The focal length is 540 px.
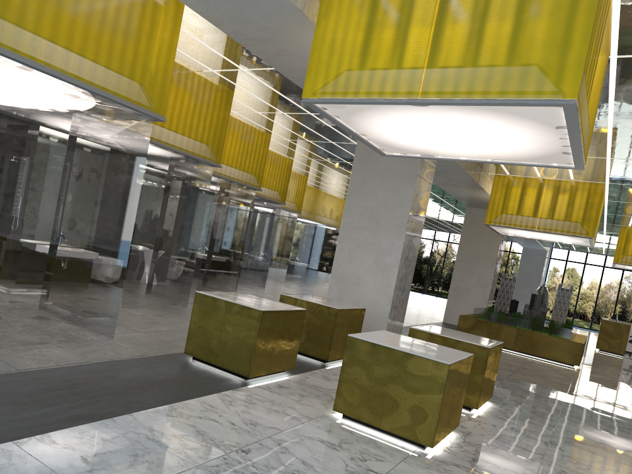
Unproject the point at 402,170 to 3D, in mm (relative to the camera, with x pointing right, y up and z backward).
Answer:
(1983, 1588, -13815)

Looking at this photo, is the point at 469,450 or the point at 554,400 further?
the point at 554,400

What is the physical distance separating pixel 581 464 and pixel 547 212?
12.9m

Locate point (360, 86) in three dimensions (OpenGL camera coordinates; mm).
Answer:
(529, 1906, -7173)

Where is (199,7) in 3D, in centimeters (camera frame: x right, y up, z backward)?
(-168, 337, -779)

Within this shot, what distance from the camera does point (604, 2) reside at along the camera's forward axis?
692 cm

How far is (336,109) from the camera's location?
778 cm

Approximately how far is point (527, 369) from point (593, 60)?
38.4 feet

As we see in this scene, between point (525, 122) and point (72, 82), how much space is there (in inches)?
229

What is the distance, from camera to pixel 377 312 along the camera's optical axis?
1370 centimetres

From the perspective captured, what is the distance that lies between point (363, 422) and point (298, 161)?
18361 millimetres

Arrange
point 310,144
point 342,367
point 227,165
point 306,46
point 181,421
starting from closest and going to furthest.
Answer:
point 181,421 → point 342,367 → point 306,46 → point 227,165 → point 310,144

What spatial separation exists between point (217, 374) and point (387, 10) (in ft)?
18.3

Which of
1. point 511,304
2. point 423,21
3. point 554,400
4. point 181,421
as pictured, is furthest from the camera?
point 511,304

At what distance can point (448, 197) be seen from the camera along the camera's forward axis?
28.8 metres

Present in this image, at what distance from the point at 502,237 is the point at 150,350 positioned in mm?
20855

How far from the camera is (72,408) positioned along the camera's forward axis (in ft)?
17.6

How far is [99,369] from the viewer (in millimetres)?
6921

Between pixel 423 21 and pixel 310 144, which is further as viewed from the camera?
pixel 310 144

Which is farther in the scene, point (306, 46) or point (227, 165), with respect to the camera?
point (227, 165)

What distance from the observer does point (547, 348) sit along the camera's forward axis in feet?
65.3

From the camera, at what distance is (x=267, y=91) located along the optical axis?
13.9 meters

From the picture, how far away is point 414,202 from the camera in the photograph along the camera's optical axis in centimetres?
1379
